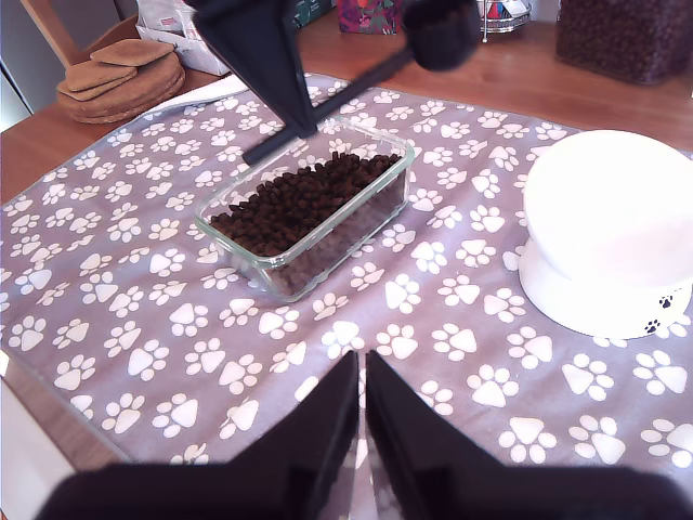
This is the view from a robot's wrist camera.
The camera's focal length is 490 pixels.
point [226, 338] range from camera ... 16 inches.
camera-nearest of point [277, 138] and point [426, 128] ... Point [277, 138].
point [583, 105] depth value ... 22 inches.
